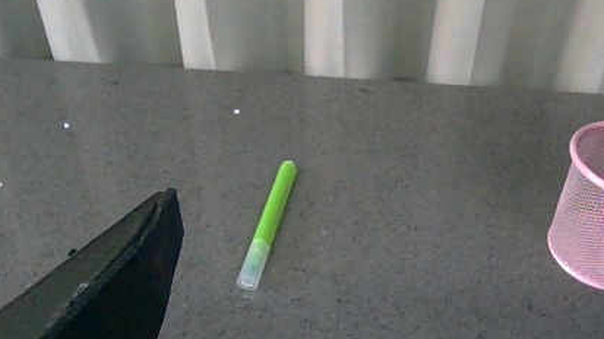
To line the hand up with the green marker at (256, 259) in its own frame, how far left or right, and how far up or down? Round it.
8 centimeters left and 26 centimeters down
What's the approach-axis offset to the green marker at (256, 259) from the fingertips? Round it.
24 centimeters
